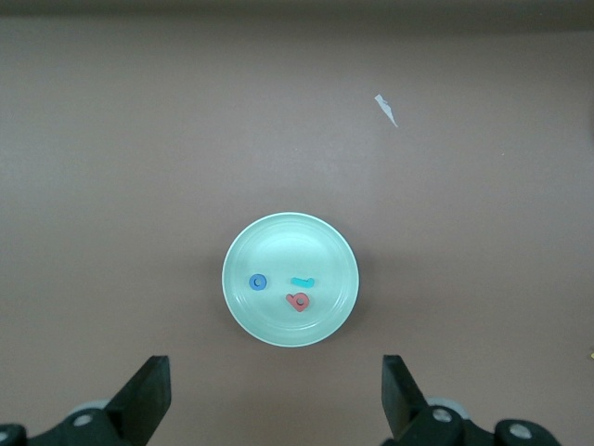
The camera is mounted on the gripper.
Query: Measure how far the green plate located at [278, 237] and the spot at [266, 321] are from each other. Answer in centimetres. Format: JSON
Result: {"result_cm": 12.8}
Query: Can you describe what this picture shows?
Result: A pale green round plate holding a few small blue, turquoise and red pieces sits on a plain greyish-brown surface, with my two dark gripper fingers at the bottom edge and a small white scrap farther off.
Query: Depth estimate for the spot at [266, 321], please. Answer in centimetres. Format: JSON
Result: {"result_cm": 54.2}
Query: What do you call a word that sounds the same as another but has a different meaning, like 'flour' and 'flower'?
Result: It is called a homophone.
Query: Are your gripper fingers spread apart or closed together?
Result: Spread apart
Query: what depth is the green plate located at [278, 237] at
Answer in centimetres. Format: JSON
Result: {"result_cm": 53.7}
Query: Next, the distance between the spot at [474, 81] and the spot at [432, 29]. Answer in centimetres. Format: JSON
Result: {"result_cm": 9.6}
